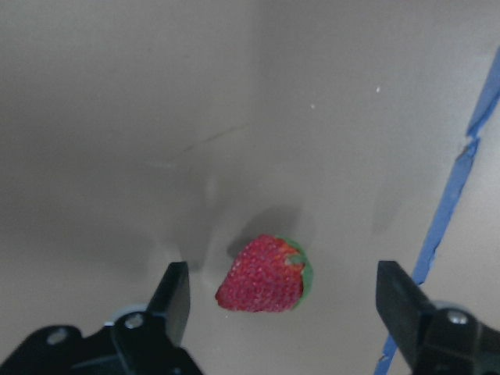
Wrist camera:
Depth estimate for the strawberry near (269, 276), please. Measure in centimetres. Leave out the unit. 13.7
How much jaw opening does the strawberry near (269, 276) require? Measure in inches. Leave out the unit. 1.3
